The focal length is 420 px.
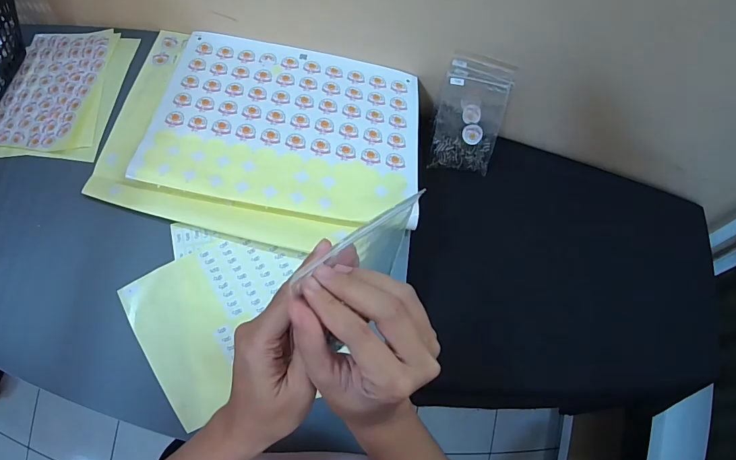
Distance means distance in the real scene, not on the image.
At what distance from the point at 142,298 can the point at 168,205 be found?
0.350ft

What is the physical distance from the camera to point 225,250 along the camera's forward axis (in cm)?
41.8

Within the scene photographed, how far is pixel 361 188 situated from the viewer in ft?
1.521

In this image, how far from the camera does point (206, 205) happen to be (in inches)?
16.65

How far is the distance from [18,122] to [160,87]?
0.215 m

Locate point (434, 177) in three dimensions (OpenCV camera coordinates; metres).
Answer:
(0.098, -0.075, 0.603)

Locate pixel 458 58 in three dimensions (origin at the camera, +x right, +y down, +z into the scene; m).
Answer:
(0.129, -0.225, 0.519)

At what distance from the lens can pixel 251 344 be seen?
0.222 meters

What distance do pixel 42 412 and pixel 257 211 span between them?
4.101 ft

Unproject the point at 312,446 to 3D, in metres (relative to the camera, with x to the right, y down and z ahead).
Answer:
(-0.044, 0.208, 0.358)

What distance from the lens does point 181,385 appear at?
1.182 ft

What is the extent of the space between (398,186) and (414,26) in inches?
9.43

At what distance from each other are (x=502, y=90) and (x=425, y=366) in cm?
45.7

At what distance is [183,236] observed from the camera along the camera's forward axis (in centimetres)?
41.0

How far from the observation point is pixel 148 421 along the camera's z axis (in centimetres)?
33.8

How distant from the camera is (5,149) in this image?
14.94 inches

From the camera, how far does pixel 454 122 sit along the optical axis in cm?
56.9

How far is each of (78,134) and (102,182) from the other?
0.289 feet
